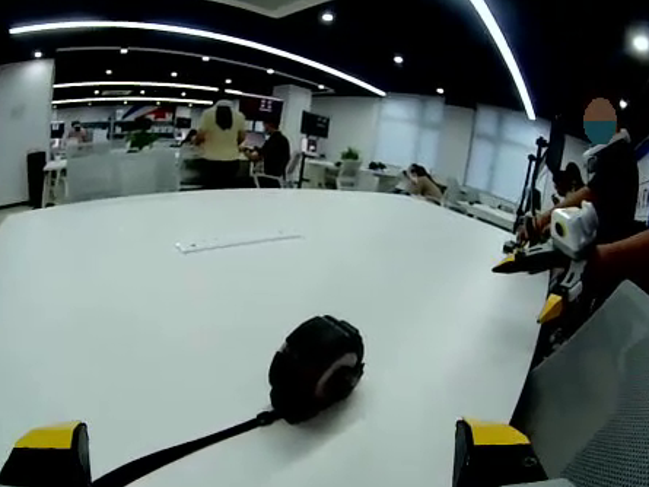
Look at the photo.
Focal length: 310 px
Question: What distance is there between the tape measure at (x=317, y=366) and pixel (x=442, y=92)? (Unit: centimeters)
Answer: about 661.0 cm

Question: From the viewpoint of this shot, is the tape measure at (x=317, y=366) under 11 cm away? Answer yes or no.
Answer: no

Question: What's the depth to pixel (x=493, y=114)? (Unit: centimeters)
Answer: about 504.8 cm

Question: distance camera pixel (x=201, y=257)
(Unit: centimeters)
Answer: about 52.2 cm

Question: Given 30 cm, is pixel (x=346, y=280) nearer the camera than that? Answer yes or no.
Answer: no

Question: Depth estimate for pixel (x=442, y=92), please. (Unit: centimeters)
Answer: about 546.1 cm

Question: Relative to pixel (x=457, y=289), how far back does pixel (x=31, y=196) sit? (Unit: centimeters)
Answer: about 214.6 cm

